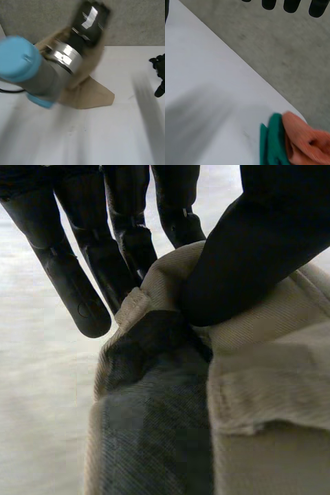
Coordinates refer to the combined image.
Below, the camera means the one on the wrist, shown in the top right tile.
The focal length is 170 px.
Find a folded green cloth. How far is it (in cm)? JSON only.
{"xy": [272, 151], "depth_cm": 32.3}
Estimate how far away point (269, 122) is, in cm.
45.6
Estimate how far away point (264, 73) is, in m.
0.726
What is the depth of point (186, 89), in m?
0.345
